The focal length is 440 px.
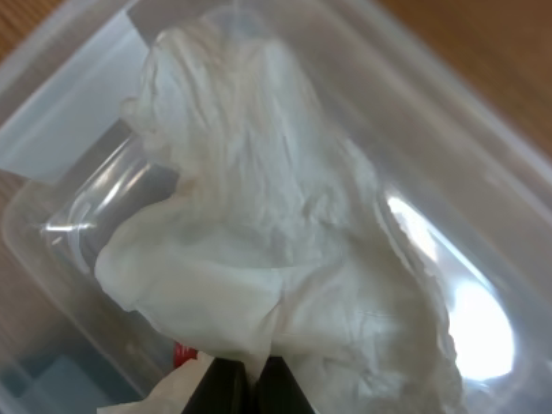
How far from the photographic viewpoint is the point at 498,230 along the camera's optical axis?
0.265 metres

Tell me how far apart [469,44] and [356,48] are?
0.069 metres

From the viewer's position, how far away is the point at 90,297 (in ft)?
0.813

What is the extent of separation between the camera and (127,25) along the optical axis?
0.210 meters

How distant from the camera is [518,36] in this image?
0.276m

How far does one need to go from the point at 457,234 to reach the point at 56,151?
22.4 cm

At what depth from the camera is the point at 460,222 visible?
10.36 inches

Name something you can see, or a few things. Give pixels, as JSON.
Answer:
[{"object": "crumpled white tissue", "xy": [263, 234]}]

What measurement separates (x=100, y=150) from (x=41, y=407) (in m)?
0.150

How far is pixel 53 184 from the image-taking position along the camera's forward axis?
0.816ft

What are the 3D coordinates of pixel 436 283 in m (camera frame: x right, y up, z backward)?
(0.090, -0.043, -0.255)

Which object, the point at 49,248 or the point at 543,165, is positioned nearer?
the point at 49,248

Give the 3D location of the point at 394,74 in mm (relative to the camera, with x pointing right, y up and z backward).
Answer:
(70, 79, -269)

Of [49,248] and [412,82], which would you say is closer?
[49,248]

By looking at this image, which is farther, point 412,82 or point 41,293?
point 412,82

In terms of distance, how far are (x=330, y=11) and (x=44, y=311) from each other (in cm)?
24.5

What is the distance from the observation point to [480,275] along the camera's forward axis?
26.1 cm

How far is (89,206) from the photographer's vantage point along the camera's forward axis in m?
0.252
